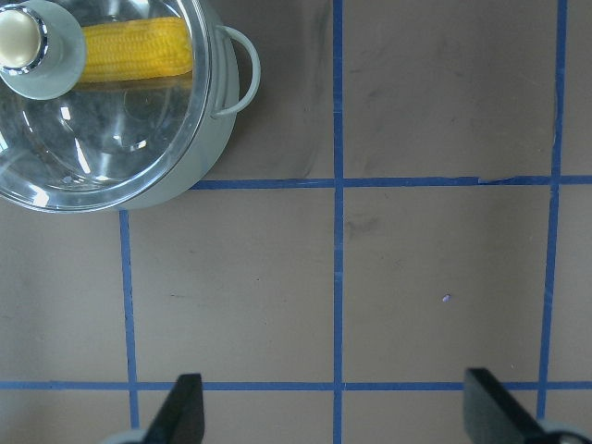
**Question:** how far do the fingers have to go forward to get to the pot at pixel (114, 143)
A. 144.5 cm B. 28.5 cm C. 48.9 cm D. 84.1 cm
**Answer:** B. 28.5 cm

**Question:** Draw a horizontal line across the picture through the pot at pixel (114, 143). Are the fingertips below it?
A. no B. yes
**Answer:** B. yes

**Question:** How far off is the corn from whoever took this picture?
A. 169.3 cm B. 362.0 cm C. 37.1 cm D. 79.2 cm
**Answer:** C. 37.1 cm

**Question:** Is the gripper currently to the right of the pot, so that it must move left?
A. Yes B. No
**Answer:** A. Yes

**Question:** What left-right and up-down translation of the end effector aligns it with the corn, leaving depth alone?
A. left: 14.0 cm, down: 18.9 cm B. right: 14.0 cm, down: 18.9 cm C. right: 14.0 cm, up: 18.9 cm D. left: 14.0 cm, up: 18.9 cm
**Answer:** D. left: 14.0 cm, up: 18.9 cm

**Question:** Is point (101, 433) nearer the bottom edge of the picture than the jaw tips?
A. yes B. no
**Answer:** A. yes

